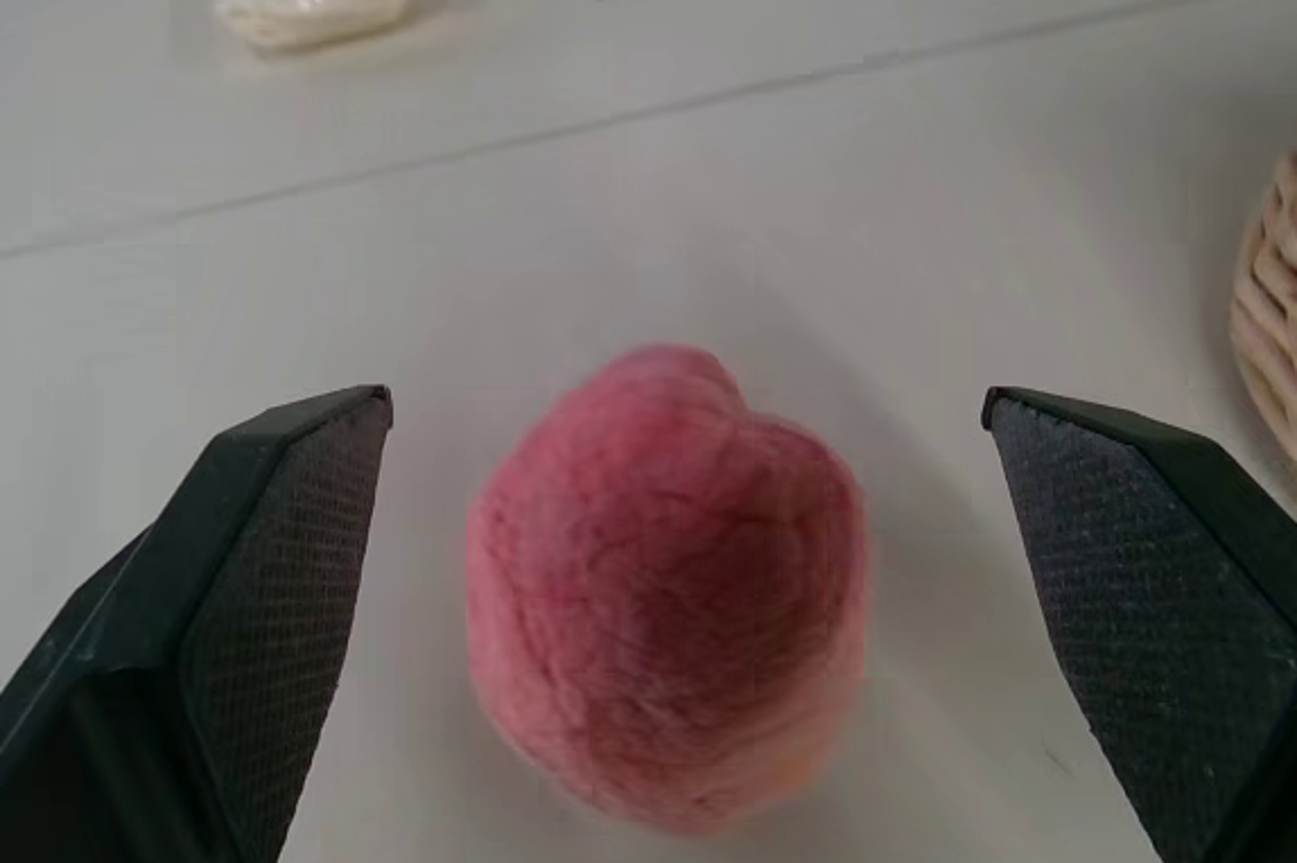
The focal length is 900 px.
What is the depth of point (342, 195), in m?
0.233
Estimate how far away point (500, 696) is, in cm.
11.8
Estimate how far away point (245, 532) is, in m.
0.067
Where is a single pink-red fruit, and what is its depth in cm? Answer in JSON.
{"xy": [667, 613], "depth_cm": 10.8}
